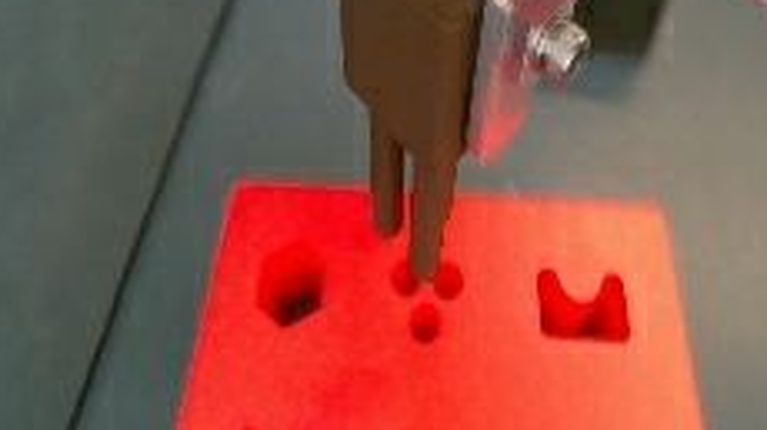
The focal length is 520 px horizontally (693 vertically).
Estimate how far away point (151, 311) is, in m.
0.31
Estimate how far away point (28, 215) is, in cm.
28.3
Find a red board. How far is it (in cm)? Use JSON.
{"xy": [545, 375], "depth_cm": 23.6}
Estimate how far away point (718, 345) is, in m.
0.29
